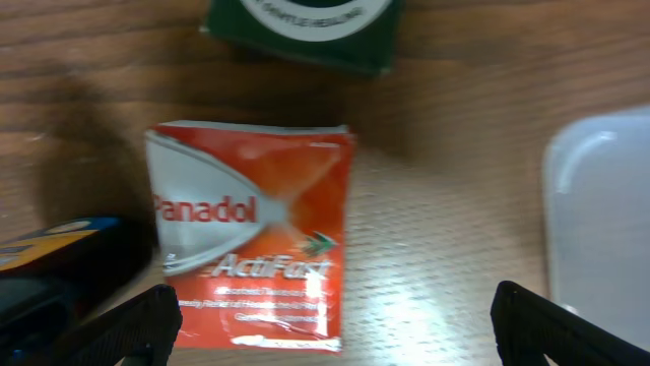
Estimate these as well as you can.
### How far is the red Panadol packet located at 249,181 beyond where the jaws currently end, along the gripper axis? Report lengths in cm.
2.6

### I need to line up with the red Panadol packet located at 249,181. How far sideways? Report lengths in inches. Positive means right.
-1.0

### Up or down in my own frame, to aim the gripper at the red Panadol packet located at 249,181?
up

